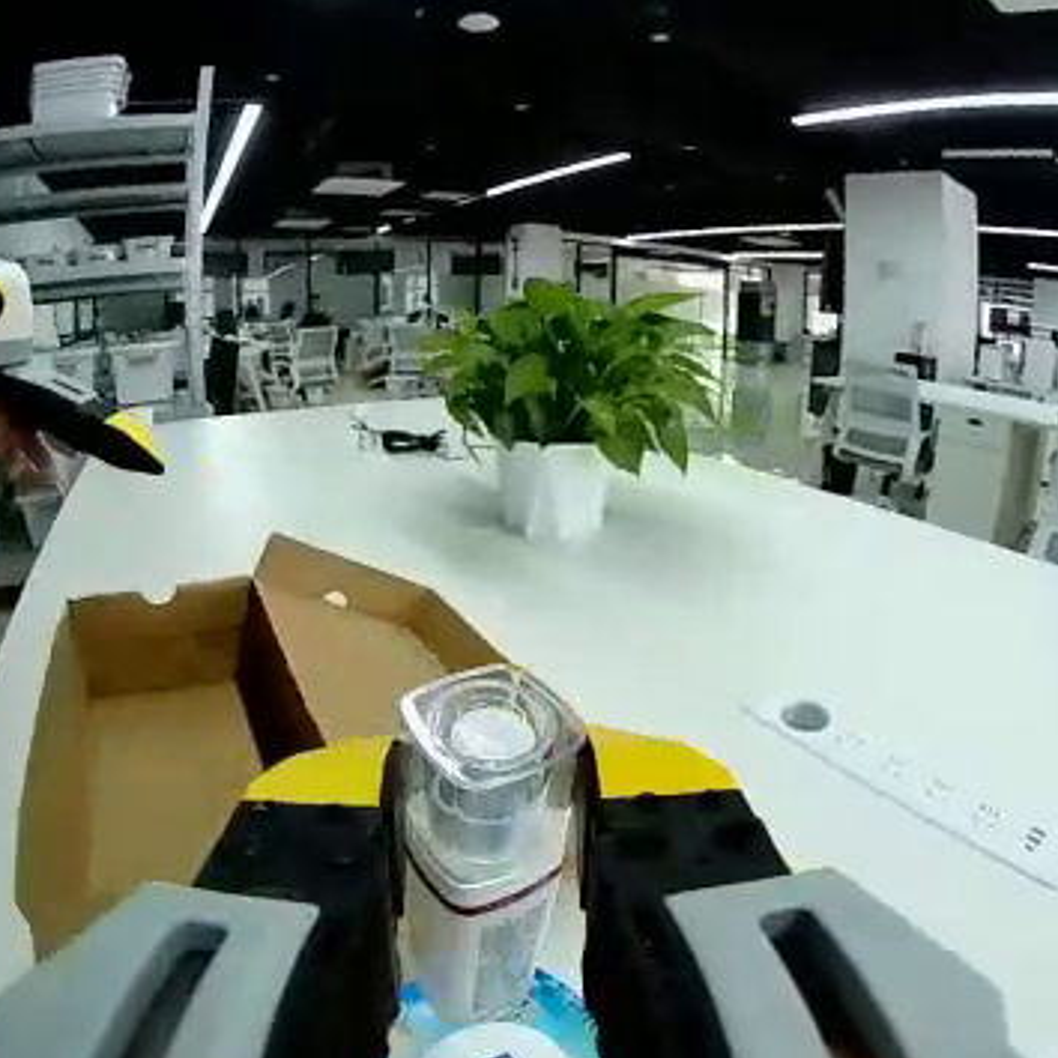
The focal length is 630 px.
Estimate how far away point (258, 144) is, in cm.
477.4
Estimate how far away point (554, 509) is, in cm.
78.3
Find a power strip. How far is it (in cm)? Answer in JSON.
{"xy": [969, 823], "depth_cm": 26.4}
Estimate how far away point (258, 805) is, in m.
0.078
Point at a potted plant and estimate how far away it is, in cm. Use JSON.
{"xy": [584, 384], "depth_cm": 72.1}
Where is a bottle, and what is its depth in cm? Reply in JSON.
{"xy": [497, 742], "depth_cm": 9.7}
